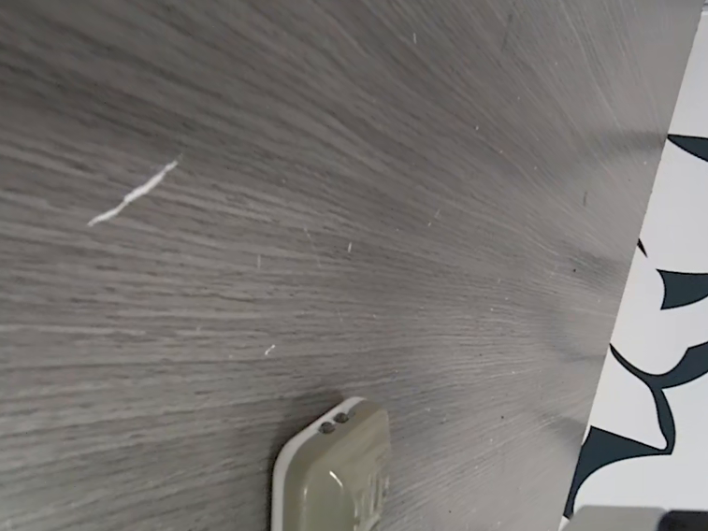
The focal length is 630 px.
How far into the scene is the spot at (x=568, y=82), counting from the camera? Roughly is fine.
355 millimeters
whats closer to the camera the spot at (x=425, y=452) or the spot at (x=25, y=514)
the spot at (x=25, y=514)
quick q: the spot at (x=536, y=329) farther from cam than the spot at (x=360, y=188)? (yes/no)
yes
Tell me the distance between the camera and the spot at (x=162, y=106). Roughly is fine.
124 millimeters
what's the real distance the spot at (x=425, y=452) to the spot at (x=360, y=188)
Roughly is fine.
144 millimeters
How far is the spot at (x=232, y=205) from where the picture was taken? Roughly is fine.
146 millimeters
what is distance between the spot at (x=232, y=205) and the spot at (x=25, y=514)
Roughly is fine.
75 millimeters
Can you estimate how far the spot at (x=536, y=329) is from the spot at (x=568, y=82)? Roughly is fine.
142 millimeters
